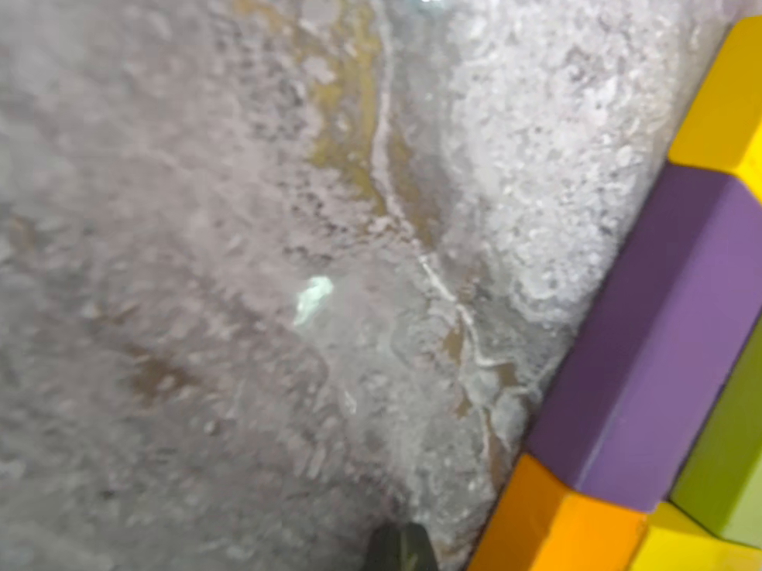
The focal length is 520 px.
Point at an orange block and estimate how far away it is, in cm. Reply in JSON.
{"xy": [557, 546], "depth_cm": 9.7}
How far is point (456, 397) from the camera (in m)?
0.095
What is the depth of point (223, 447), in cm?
7.7
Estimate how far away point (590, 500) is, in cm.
9.8
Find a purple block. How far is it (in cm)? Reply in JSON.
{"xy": [702, 256], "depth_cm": 9.3}
